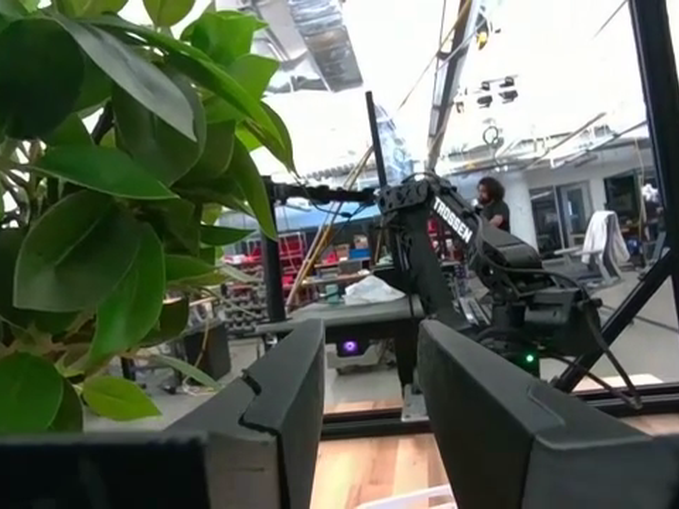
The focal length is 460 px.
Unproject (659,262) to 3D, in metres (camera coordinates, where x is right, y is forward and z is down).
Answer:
(0.443, 0.636, 0.011)

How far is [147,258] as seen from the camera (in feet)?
0.369

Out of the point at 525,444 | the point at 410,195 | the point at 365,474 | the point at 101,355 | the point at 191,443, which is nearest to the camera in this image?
the point at 191,443

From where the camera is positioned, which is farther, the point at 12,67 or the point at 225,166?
the point at 225,166

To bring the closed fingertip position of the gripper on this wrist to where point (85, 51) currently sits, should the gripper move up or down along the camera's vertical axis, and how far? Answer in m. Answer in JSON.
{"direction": "up", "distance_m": 0.060}

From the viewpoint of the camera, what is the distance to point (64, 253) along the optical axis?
0.297 ft

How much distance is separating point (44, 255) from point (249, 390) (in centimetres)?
4.9

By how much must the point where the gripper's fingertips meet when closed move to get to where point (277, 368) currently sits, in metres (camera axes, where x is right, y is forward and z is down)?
(-0.018, -0.032, -0.001)

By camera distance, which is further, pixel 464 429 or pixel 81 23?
pixel 81 23

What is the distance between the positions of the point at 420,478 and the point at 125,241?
0.569m

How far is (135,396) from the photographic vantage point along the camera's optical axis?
0.200m

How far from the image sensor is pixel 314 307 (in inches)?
48.93

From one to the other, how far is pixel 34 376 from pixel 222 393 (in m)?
0.069

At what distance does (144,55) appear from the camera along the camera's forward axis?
120 millimetres

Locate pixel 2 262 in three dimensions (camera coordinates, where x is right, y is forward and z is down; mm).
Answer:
(-84, 111, 2)

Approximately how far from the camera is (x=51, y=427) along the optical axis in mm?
105

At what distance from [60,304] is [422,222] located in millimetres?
733

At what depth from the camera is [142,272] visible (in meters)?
0.109

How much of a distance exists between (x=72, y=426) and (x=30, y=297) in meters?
0.052

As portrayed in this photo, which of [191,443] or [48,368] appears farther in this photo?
[48,368]

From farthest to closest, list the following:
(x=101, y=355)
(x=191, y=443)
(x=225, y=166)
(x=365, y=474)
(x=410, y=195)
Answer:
(x=410, y=195), (x=365, y=474), (x=225, y=166), (x=101, y=355), (x=191, y=443)

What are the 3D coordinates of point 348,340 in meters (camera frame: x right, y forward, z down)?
(0.020, 1.044, 0.195)

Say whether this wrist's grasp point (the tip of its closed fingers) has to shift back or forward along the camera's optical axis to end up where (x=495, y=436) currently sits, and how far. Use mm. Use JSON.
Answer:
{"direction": "back", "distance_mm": 42}

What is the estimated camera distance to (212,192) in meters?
0.156

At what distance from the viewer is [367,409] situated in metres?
0.783

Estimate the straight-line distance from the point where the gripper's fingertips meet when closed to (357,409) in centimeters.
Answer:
72.4

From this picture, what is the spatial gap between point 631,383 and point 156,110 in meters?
0.834
